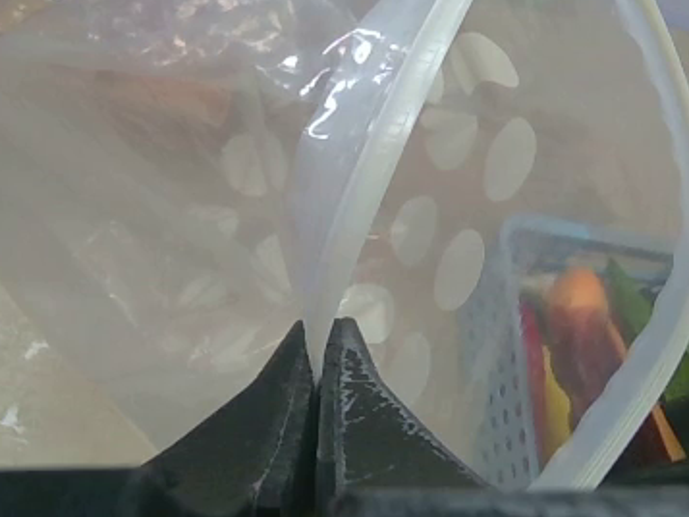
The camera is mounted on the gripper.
the spot at pixel (29, 400) z-depth: 39.9 cm
the spot at pixel (72, 431) z-depth: 39.9 cm
the spot at pixel (325, 342) z-depth: 12.8 cm
the spot at pixel (49, 444) z-depth: 39.3 cm
